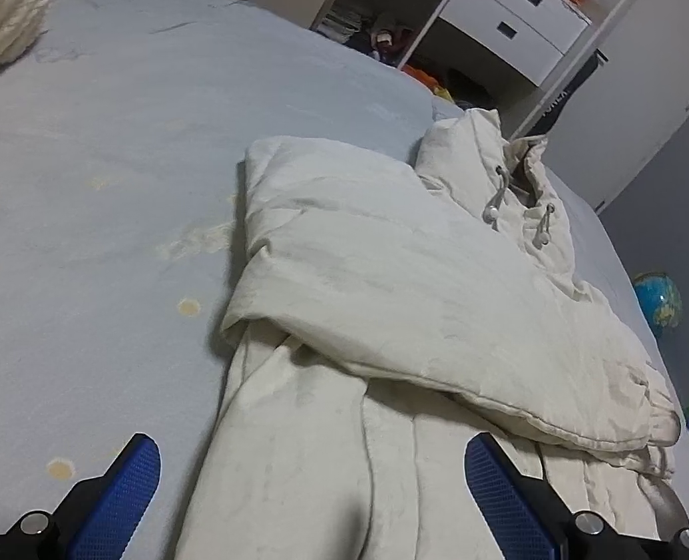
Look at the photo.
Please compare the spot at pixel (368, 45) and the cream padded hooded jacket at pixel (381, 320) and say which is nearer to the camera.
The cream padded hooded jacket at pixel (381, 320).
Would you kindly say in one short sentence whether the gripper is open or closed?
The gripper is open.
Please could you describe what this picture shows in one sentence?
A cream hooded jacket lies partly folded on a pale blue bed in front of a robot gripper, with shelves, white drawers and a globe in the background.
What is the distance between the camera and the pale blue bed at pixel (15, 194)? Round it.
Approx. 21 cm.
Could you check if the globe at pixel (658, 300) is closer to the camera than 100 cm? True or false?
False.
does the camera sit more than 10 cm from the spot at pixel (383, 384)
True or false?
True.
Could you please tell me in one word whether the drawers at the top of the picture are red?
White
